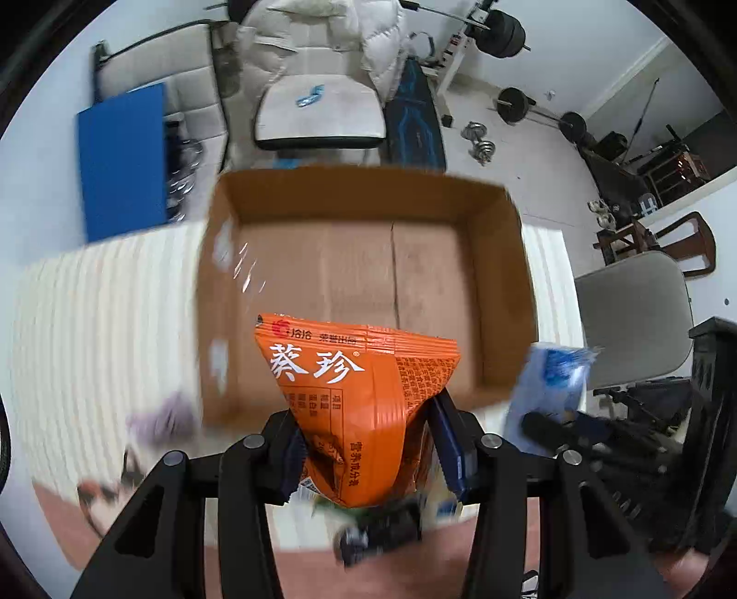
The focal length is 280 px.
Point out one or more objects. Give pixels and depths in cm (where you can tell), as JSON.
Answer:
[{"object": "beige chair", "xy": [318, 111], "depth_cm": 77.8}, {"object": "blue board", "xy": [122, 161]}, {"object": "grey chair", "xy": [636, 314]}, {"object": "striped cloth", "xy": [106, 323]}, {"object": "open cardboard box", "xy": [369, 258], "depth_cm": 37.4}, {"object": "blue packet", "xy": [548, 383]}]

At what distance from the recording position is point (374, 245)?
37.7 centimetres

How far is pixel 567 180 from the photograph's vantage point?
158.0cm

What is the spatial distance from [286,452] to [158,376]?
0.35m

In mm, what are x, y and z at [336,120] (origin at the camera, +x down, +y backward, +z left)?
(-677, -780, 105)

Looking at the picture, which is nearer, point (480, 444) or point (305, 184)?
point (480, 444)

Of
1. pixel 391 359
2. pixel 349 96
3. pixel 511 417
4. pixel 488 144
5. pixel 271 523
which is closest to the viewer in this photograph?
pixel 391 359

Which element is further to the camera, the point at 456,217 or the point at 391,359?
the point at 456,217

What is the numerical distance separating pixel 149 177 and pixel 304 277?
671mm

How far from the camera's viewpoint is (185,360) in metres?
0.32

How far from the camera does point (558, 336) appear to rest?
1.410 feet

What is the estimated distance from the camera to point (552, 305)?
0.44m

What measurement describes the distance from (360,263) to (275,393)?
0.20 m

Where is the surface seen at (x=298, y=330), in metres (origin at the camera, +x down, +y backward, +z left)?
(0.004, -0.091, 0.023)

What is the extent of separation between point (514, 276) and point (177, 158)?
3.272 feet

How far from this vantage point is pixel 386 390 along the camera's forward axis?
8.8 cm

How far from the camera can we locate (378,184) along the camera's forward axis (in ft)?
1.02

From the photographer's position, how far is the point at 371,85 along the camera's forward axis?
31.93 inches
